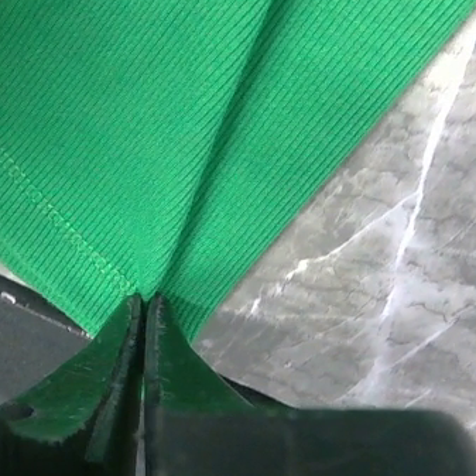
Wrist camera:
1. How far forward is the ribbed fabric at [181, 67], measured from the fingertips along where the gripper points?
Approx. 2.8 centimetres.
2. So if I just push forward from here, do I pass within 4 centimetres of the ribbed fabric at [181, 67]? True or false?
False.
